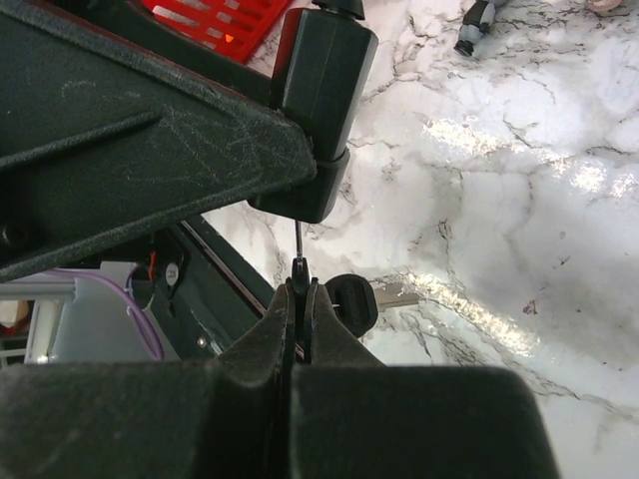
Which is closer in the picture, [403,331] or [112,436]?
[112,436]

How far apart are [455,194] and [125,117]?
0.208 m

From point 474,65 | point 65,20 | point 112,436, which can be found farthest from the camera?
point 474,65

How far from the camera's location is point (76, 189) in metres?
0.091

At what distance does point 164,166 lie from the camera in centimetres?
8.9

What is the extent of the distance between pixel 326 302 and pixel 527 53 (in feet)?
0.665

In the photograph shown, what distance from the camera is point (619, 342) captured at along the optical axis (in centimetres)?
18.7

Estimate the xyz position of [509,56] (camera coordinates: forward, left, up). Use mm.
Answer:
(232, -112, 111)

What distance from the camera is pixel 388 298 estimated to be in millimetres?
270

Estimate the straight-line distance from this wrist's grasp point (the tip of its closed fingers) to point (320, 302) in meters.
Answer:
0.029

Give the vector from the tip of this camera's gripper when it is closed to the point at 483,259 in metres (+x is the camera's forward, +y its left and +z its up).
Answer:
(0.085, -0.103, 0.009)

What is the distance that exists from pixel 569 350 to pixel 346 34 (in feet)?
0.646

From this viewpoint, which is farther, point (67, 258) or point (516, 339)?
point (516, 339)

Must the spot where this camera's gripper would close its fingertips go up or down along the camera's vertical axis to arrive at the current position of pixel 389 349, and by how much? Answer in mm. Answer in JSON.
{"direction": "down", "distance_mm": 56}

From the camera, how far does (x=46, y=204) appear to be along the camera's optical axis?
9.2 cm

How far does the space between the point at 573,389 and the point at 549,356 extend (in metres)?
0.018

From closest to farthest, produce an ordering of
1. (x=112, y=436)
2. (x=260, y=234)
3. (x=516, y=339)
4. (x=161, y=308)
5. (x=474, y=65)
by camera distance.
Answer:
(x=112, y=436), (x=516, y=339), (x=474, y=65), (x=260, y=234), (x=161, y=308)

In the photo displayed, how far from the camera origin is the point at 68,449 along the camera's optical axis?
3.0 cm

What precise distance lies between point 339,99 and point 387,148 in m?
0.206

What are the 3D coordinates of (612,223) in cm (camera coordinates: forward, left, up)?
(19.2, -14.4, 0.9)

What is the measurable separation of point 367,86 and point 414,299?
0.550 feet

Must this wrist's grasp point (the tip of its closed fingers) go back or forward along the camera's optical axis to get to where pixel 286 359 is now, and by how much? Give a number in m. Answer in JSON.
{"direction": "back", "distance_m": 0.069}

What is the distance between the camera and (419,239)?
264 mm

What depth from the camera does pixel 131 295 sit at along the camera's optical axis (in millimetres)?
567

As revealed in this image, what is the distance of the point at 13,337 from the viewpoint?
7.173 ft

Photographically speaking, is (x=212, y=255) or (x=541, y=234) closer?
(x=541, y=234)

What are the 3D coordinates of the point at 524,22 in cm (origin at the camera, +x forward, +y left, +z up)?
(22.7, -11.9, 12.9)
